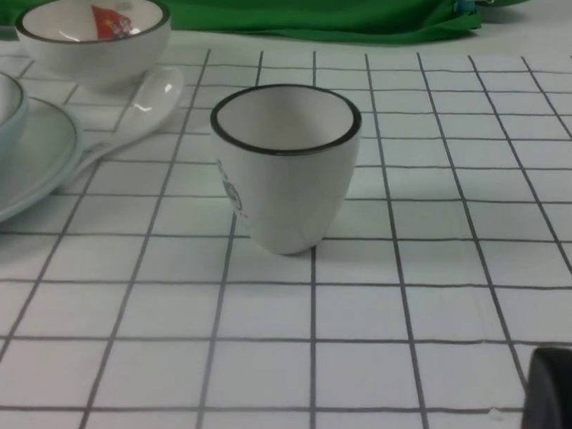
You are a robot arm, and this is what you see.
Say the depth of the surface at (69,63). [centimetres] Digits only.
47.0

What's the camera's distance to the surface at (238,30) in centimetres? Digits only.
60.9

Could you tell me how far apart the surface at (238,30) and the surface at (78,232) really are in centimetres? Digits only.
30.9

